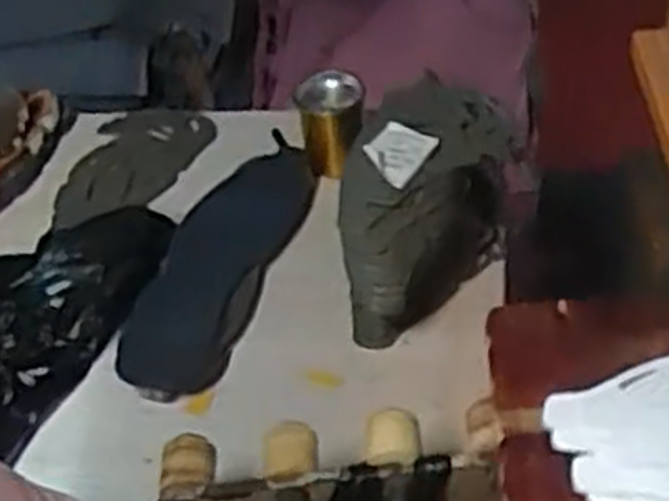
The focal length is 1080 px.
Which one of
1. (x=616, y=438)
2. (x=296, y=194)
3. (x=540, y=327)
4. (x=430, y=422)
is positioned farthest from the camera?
(x=296, y=194)

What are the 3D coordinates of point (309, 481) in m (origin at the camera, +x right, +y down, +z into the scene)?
(-0.018, 0.164, 0.770)

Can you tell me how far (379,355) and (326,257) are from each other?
5.60 inches

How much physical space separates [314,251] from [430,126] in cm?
20.0

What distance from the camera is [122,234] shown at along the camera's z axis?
1055 mm

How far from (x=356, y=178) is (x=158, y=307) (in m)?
0.245

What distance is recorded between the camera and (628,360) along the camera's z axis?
2.475ft

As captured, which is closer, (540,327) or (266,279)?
(540,327)

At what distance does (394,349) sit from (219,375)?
0.160 m

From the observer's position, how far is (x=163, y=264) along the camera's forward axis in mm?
1090

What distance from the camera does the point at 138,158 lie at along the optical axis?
1.276 metres

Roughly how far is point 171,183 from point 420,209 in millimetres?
397

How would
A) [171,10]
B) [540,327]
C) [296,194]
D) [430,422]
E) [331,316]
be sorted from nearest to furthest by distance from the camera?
[540,327] → [430,422] → [331,316] → [296,194] → [171,10]

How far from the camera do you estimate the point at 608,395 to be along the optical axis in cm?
71.4

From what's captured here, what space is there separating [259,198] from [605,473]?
0.590 metres

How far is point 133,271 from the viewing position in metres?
1.039

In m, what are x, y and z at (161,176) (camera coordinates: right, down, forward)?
(-0.195, -0.084, 1.253)

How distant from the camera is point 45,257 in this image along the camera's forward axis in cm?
102.4

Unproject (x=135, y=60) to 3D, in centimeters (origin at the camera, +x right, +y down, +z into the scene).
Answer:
(-32.3, -30.9, 180.6)

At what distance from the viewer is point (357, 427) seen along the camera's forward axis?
37.46 inches

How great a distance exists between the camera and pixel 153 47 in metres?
1.789
